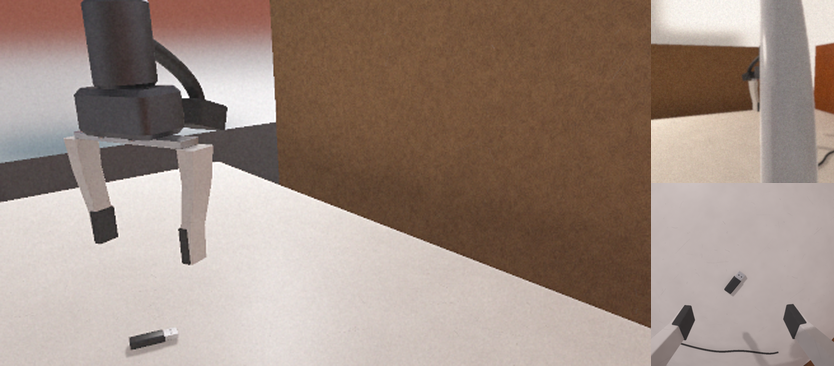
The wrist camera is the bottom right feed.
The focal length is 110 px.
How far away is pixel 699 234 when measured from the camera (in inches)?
6.51

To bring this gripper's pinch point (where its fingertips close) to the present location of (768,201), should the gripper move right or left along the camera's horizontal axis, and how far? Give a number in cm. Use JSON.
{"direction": "right", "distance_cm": 4.5}

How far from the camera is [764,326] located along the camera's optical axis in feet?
0.76

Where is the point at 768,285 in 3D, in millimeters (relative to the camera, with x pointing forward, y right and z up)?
(198, 45, -19)

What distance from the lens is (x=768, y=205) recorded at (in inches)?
6.09

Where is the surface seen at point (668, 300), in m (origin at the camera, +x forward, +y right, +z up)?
(0.201, -0.155, -0.056)

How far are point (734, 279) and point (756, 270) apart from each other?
0.126 ft

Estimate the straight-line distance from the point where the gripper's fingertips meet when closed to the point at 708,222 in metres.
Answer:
0.14

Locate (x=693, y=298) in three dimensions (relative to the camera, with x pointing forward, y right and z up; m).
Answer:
(0.201, -0.093, -0.046)

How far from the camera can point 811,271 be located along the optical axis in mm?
194

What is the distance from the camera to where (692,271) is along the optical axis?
0.18 m

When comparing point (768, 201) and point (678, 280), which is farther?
point (678, 280)

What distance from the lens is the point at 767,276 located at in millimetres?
193

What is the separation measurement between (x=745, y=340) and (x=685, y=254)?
0.23 m

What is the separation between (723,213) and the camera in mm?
157

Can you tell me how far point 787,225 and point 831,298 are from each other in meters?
0.21

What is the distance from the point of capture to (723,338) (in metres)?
0.24

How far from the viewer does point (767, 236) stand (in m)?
0.17

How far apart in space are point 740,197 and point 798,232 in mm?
113

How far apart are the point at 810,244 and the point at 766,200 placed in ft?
0.35

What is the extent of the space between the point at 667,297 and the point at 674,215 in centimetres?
16.0

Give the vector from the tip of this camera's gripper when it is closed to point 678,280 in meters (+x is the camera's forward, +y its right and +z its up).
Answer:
(0.081, -0.114, 0.028)
